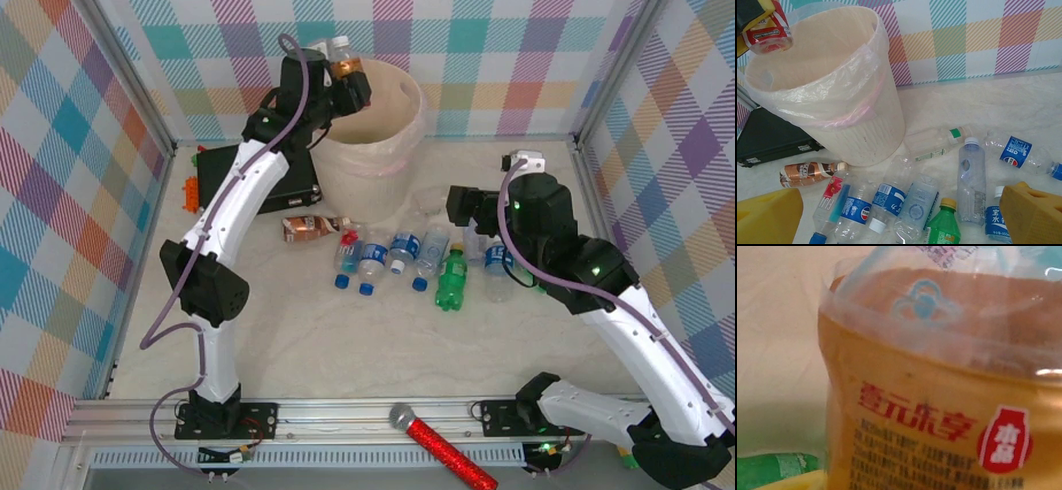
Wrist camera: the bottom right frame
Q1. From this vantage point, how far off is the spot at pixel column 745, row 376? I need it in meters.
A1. 0.314 meters.

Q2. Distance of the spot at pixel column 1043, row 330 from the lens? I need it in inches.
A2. 2.3 inches.

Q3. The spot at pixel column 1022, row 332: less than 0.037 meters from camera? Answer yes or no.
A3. No.

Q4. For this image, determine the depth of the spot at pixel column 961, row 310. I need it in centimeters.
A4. 6.3 centimeters.

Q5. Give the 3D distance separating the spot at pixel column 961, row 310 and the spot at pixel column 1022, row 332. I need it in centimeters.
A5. 1.0 centimeters.

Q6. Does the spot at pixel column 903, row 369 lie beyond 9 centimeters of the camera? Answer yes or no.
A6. No.

